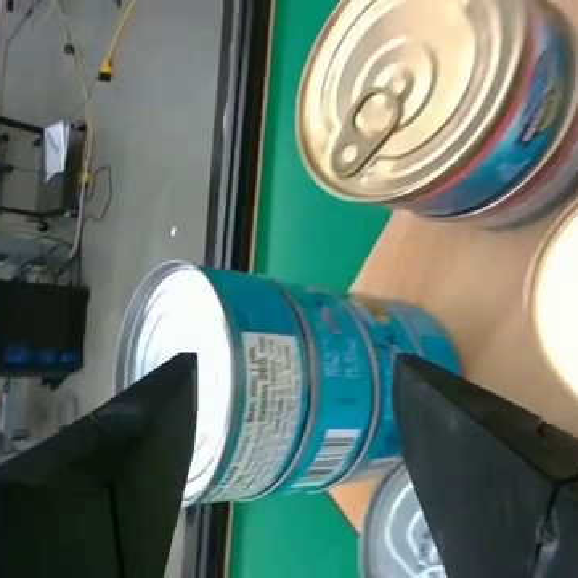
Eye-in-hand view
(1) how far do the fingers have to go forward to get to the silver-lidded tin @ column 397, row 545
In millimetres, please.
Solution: 40 millimetres
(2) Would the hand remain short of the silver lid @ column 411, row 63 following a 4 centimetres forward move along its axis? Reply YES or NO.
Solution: YES
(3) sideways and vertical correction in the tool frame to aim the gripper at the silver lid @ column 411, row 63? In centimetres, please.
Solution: right 4.2 centimetres, then up 6.8 centimetres
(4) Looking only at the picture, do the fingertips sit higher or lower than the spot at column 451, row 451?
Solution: higher
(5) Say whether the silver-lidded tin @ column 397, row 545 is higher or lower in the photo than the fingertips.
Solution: lower
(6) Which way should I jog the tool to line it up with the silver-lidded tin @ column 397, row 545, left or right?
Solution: right
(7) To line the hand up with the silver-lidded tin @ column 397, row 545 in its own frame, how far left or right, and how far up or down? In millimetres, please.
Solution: right 42 millimetres, then down 86 millimetres
